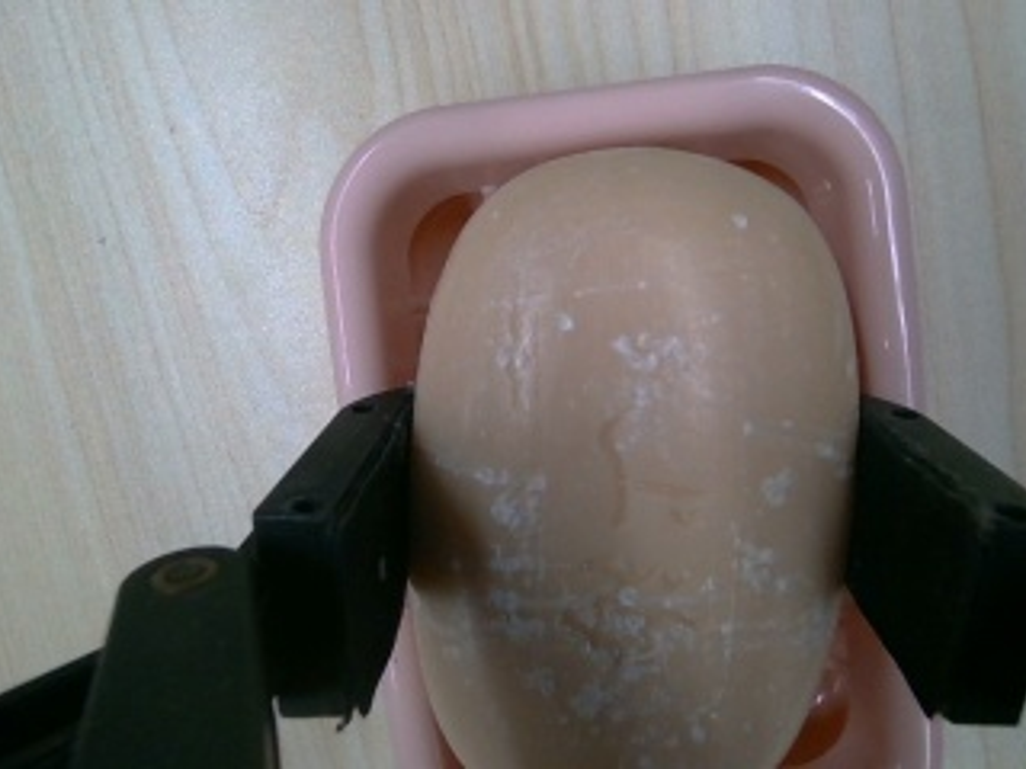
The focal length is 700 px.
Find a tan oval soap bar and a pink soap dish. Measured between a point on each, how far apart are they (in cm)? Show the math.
Tan oval soap bar: pixel (636, 424), depth ≈ 6.9 cm
Pink soap dish: pixel (774, 120), depth ≈ 9.8 cm
Difference in the image plane ≈ 4.7 cm
Depth difference = 9.8 − 6.9 = 2.9 cm
Distance = √(difference in the image plane² + depth difference²) = √(4.7² + 2.9²) = 5.5 cm
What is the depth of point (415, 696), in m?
0.098
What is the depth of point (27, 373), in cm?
13.8
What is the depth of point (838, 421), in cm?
7.5
